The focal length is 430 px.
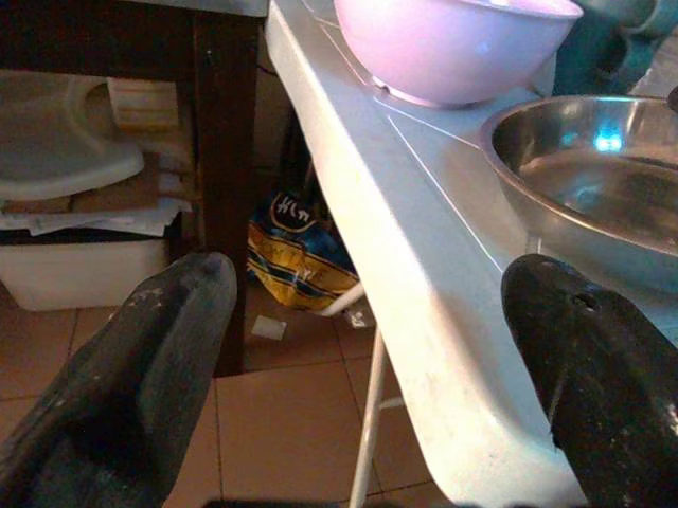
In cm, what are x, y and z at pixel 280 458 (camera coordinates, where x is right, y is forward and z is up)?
(-11.3, 77.7, -37.3)

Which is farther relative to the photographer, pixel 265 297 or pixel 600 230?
pixel 265 297

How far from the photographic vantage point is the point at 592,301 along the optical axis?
75mm

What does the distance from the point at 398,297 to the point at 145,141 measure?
2.841 ft

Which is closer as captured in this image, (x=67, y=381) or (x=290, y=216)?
(x=67, y=381)

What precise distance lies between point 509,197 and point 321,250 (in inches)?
27.21

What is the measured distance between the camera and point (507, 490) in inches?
4.95

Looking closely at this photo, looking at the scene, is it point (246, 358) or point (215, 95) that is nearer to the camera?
point (215, 95)

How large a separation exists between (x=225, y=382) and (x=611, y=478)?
34.03 inches

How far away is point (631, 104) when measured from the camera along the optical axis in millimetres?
230

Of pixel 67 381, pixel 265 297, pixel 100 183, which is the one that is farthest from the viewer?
pixel 265 297

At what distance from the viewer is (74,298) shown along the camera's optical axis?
876mm

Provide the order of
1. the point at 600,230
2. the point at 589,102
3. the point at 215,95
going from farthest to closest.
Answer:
1. the point at 215,95
2. the point at 589,102
3. the point at 600,230

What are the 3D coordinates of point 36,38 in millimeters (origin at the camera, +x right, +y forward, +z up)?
(-268, 377, 188)

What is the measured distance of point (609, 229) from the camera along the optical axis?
14.5 centimetres

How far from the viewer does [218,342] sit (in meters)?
0.090

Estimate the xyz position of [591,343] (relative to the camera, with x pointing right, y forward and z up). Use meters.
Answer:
(0.040, 0.069, -0.015)

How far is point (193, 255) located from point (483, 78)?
0.661ft

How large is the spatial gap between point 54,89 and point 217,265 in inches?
41.73

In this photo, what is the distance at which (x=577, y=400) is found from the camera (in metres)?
0.071

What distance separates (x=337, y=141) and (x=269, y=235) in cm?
66.9

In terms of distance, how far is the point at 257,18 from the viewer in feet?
1.336

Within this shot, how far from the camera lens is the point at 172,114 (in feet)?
2.964
